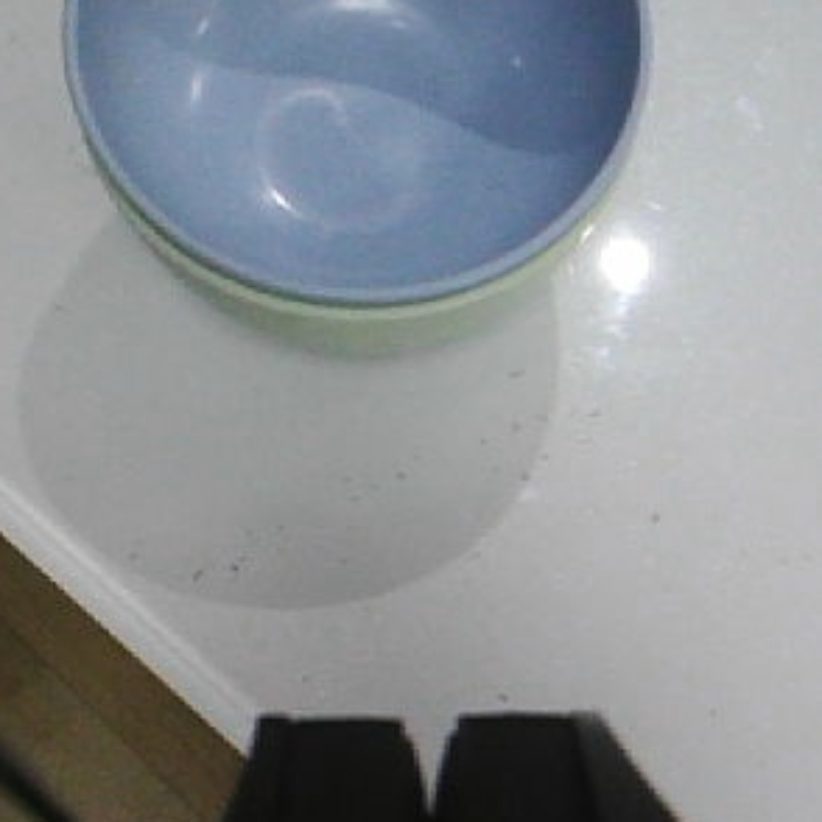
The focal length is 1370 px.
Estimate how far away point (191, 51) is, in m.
0.358
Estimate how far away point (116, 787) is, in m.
1.074
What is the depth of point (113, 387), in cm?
36.2
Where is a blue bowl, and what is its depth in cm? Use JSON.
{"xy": [353, 26], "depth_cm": 37.7}
